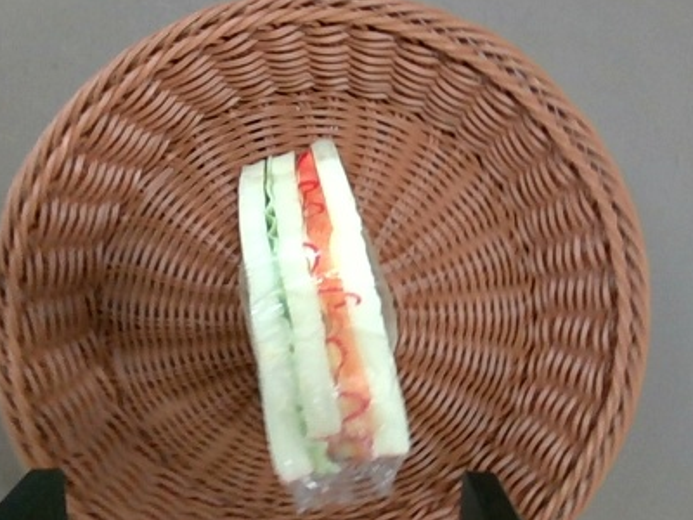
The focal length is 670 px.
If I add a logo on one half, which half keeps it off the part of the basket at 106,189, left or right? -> right
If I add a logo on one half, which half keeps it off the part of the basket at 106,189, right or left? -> right
